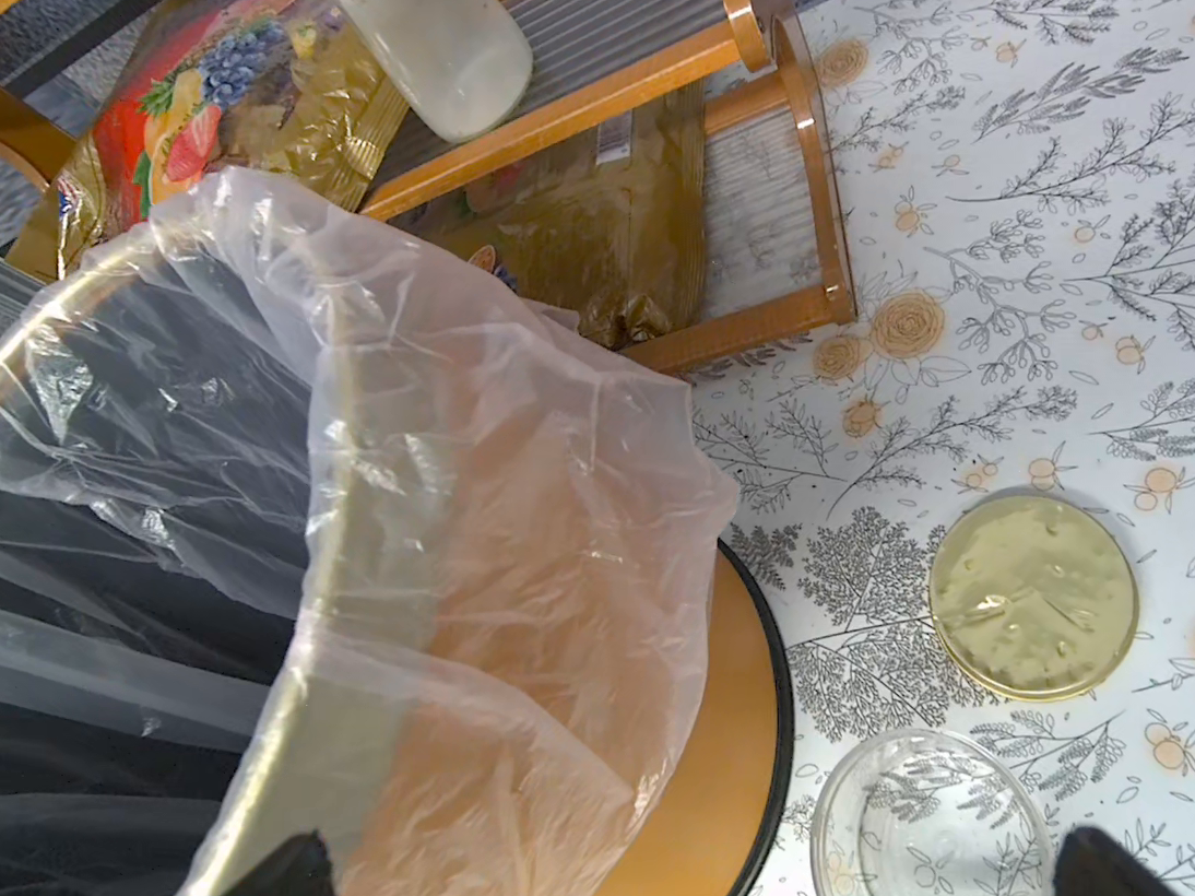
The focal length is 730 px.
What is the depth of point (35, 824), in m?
0.238
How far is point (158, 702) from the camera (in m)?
0.282
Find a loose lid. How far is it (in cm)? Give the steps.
Position in the image: (1031, 594)
Opposite edges: (962, 668), (1104, 527)
Span in pixels = √((1104 − 962)² + (668 − 527)²) = 200 px
Actual span ≈ 8.4 cm
Distance = focal length × actual span / span in pixels = 730 × 8.4 / 200 = 30.7 cm
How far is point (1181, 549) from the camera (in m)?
0.314
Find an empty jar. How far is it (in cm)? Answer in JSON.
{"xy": [933, 873], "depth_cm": 30.8}
